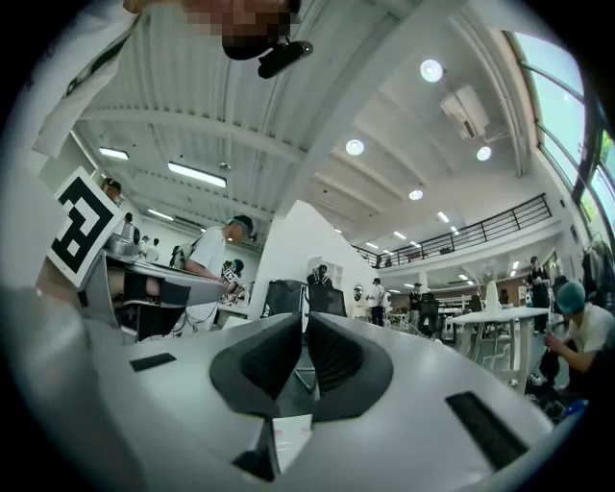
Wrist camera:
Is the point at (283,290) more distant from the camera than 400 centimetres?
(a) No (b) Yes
a
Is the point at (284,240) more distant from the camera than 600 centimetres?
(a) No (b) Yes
a
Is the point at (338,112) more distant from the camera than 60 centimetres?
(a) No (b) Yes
b
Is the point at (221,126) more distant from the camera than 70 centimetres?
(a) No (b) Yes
b
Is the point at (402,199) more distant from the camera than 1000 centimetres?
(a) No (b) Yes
a
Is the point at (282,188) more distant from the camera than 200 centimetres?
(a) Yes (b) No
a
